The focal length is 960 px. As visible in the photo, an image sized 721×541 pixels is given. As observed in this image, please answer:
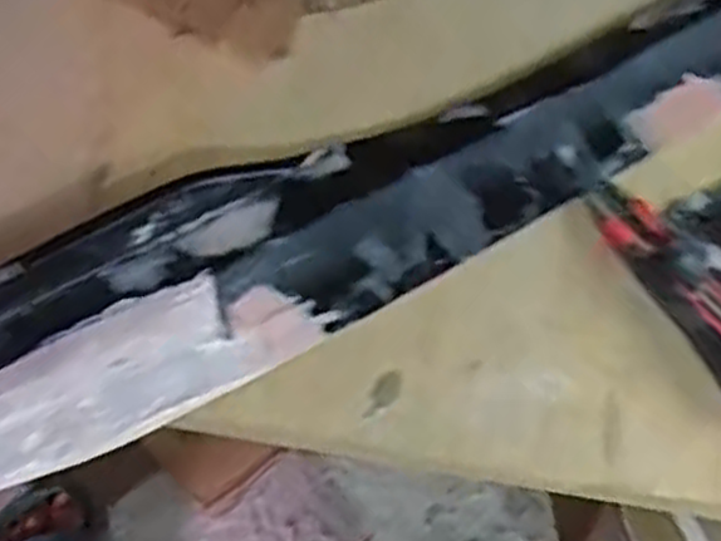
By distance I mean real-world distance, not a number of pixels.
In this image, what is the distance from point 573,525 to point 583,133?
0.432 m

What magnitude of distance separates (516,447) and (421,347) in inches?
2.59

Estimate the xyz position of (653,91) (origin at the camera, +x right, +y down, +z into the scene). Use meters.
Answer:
(0.157, -0.095, 0.522)

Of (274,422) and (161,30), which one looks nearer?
(274,422)

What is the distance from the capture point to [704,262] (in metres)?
0.459

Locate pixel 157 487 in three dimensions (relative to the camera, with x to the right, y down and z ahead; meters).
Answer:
(-0.182, 0.195, 0.852)

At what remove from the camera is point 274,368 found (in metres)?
0.454

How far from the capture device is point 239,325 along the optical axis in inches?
17.94

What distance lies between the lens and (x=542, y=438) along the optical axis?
44.2 cm

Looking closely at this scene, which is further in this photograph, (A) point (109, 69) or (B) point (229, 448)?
(B) point (229, 448)

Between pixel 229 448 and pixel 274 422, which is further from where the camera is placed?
pixel 229 448

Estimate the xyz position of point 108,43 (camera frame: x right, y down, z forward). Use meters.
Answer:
(-0.146, -0.130, 0.575)

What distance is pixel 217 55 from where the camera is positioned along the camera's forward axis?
1.828 feet

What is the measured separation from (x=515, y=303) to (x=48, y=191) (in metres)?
0.255

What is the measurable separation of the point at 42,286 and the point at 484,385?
211mm

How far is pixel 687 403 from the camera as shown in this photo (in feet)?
1.446

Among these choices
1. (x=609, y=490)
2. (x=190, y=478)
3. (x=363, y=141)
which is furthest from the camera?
(x=190, y=478)

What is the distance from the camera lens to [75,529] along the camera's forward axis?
0.801 meters

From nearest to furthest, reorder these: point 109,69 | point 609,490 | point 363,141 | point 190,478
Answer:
1. point 609,490
2. point 363,141
3. point 109,69
4. point 190,478

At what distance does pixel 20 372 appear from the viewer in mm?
433

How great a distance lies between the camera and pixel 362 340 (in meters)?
0.462

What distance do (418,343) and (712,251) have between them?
0.499 ft

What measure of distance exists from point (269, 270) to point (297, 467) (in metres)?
0.434
